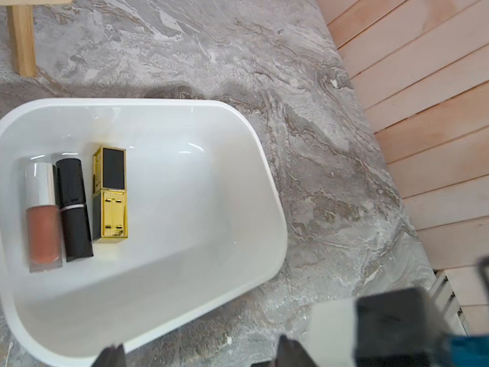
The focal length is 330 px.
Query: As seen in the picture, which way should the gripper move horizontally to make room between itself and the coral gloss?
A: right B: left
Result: A
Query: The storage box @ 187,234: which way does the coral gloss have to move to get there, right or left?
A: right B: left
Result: A
